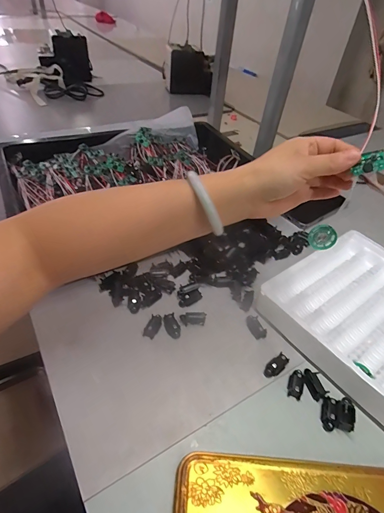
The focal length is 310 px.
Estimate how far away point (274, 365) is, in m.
0.38
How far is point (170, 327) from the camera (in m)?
0.41
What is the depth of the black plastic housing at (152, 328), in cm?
41.4
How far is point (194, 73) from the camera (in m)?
1.17
